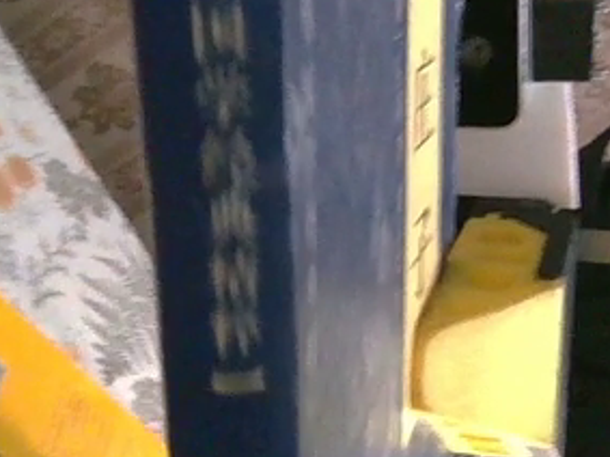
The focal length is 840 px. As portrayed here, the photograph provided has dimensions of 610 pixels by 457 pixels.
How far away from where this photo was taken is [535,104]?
0.712 feet

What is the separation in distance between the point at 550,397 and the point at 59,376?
16.81 inches

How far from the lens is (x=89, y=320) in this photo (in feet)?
2.018

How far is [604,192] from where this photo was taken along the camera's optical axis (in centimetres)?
28.0

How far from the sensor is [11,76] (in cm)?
68.2

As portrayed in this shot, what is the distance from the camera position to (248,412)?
5.7 cm

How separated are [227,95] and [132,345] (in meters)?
0.615

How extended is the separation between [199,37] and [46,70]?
0.766m

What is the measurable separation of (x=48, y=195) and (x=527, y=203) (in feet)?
1.656

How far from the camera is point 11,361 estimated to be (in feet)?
1.647

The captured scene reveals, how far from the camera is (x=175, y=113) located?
0.173 ft

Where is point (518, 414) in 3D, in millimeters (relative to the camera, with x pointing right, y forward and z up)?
(40, 155, -34)

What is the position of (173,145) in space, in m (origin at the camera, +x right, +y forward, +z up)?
(-0.008, 0.053, 0.005)

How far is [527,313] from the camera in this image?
15.5 centimetres

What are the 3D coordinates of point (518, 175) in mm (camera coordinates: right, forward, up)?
(57, 223, 14)

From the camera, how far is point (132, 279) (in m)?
0.691

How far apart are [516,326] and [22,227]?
505mm
